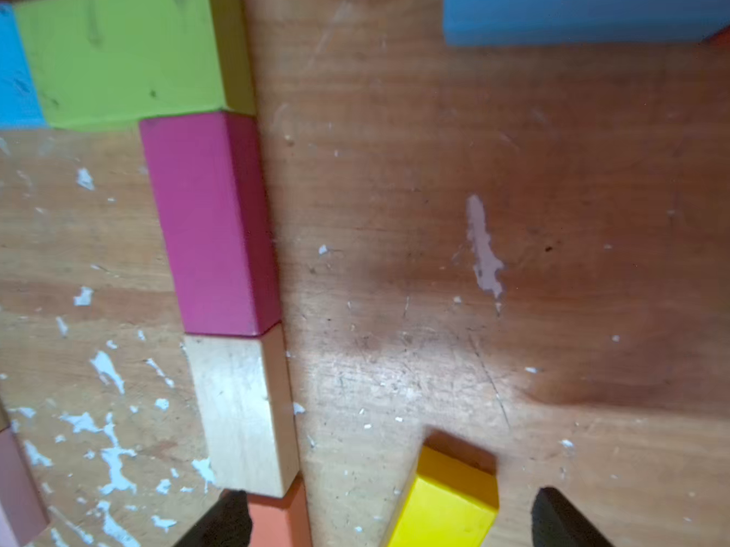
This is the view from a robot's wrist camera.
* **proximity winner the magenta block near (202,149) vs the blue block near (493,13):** the blue block
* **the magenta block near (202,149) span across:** 32 mm
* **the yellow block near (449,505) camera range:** 121 mm
